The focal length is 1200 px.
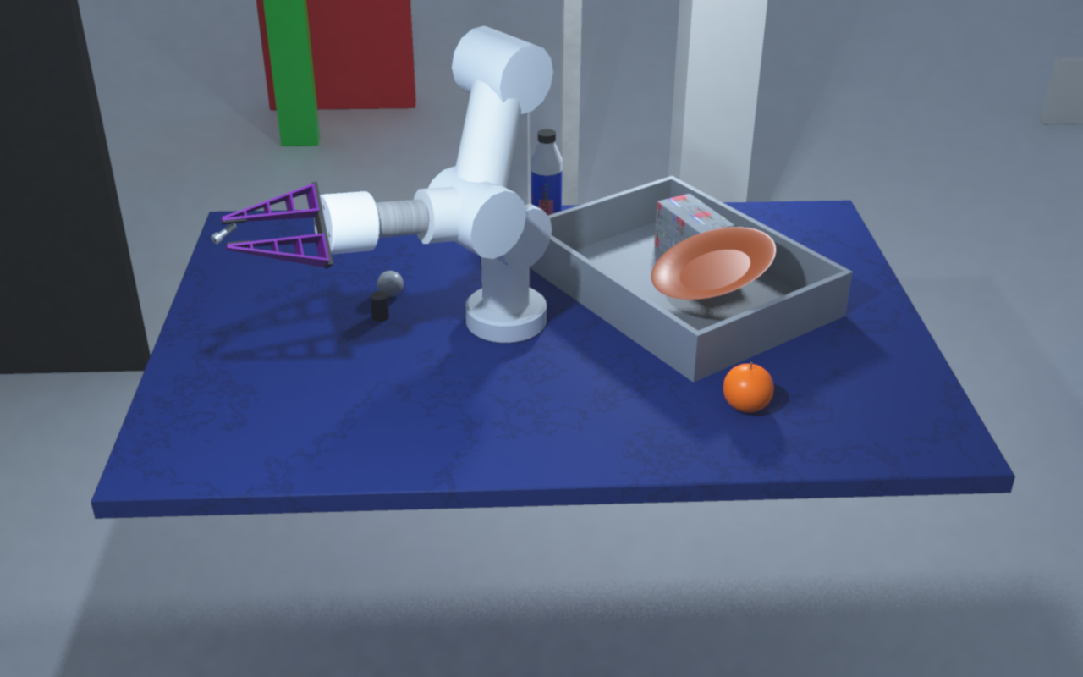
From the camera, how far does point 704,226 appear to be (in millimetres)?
1847

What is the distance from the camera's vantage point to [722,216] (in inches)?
76.02

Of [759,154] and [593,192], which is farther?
[759,154]

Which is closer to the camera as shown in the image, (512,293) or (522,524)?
(512,293)

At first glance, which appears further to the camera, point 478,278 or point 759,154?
point 759,154

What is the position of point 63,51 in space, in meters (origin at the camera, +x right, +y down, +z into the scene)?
(-0.964, -0.579, 2.424)

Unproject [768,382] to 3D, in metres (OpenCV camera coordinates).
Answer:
(0.293, 0.056, 1.555)

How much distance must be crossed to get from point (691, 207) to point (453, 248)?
390 millimetres

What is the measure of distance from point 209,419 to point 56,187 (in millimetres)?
1262

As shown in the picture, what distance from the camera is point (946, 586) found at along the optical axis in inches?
88.80

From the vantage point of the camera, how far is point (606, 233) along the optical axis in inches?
77.78

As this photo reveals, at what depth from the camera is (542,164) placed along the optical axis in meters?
1.965

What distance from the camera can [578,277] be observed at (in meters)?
1.796

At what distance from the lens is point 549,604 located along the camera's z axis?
221.3 cm

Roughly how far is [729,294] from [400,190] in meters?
2.015

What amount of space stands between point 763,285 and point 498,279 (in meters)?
0.435

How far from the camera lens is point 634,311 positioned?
67.02 inches
